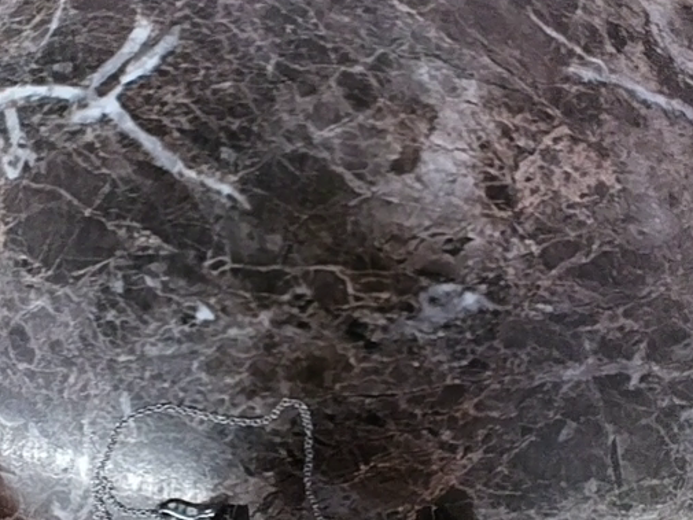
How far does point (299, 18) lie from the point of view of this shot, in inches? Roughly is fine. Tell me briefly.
Somewhere near 4 in.

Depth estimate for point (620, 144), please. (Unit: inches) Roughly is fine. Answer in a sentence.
I'd say 4 in.

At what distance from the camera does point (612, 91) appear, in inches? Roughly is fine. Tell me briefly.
4 in from the camera.

